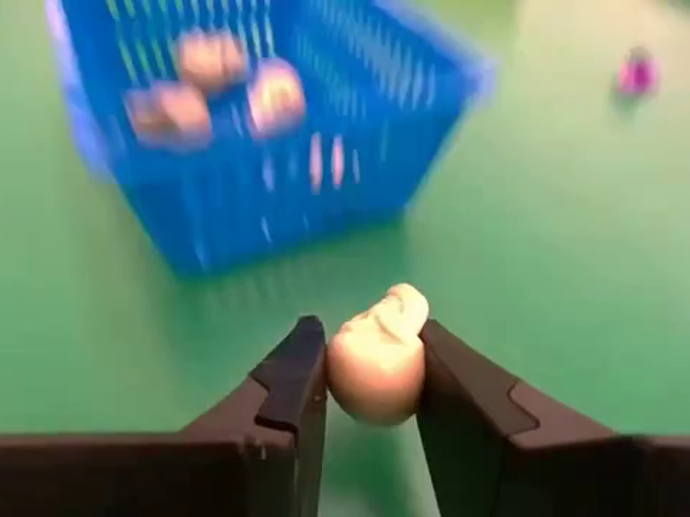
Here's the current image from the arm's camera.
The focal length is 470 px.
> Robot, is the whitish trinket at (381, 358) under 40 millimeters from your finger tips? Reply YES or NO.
YES
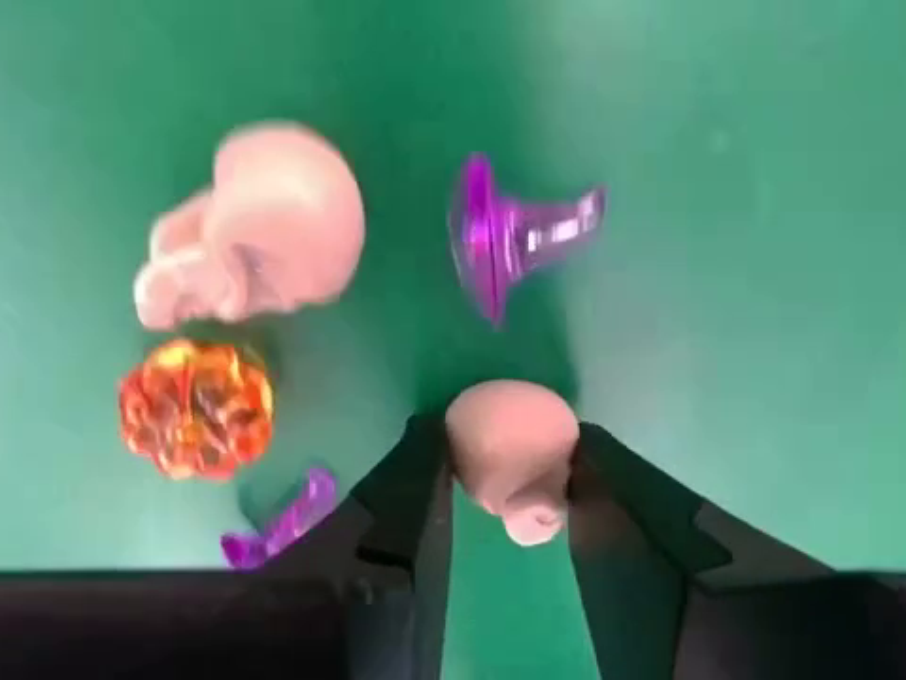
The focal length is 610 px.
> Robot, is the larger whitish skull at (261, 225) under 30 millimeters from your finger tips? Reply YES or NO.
NO
